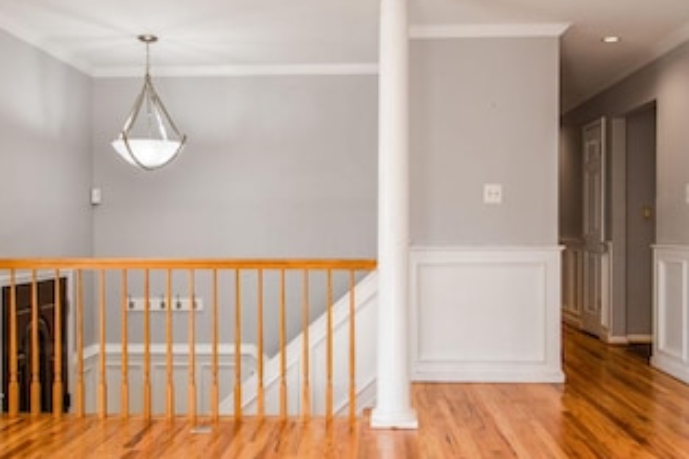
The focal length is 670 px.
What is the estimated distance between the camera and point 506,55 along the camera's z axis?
4.33m

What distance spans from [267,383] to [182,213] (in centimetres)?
160

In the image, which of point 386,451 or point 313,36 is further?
point 313,36

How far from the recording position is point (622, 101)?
5701 mm

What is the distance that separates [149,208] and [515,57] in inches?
121

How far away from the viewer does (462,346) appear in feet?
14.2

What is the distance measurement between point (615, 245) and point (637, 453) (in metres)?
3.40

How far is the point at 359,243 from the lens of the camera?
5.42 meters

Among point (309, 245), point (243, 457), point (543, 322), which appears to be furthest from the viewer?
point (309, 245)

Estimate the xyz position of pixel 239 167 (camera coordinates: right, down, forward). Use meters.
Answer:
(-0.86, -0.51, 5.45)

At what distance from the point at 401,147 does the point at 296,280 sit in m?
2.31

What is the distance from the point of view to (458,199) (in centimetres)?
437

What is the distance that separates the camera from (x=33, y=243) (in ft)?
14.6

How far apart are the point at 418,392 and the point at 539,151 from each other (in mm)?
1727

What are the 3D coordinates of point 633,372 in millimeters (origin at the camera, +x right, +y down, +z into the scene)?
(2031, 1010, 4665)

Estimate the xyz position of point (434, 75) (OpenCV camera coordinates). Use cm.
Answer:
(58, -100, 436)

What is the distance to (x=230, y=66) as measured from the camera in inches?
210

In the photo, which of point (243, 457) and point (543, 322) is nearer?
point (243, 457)

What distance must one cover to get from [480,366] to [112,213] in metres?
3.21

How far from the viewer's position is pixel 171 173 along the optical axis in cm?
546

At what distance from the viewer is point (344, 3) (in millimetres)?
3807

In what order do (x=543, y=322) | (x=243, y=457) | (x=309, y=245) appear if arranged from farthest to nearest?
(x=309, y=245), (x=543, y=322), (x=243, y=457)
